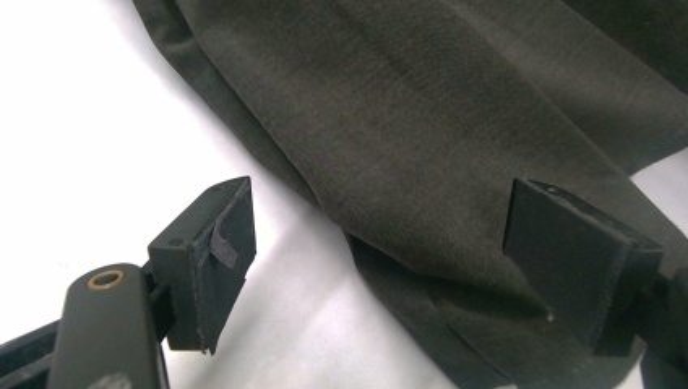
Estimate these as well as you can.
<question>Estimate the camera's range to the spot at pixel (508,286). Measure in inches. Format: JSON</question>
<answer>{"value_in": 4.5}</answer>
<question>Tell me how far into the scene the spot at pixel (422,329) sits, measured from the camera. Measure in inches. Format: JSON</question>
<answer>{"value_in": 4.9}</answer>
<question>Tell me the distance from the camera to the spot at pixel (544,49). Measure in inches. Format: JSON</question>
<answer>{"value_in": 6.4}</answer>
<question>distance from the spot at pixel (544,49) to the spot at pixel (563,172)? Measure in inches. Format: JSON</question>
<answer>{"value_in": 2.7}</answer>
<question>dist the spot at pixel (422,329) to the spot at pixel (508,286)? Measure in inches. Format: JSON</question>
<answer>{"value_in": 1.3}</answer>
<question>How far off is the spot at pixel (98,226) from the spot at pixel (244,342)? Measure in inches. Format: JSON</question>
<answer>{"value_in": 2.7}</answer>
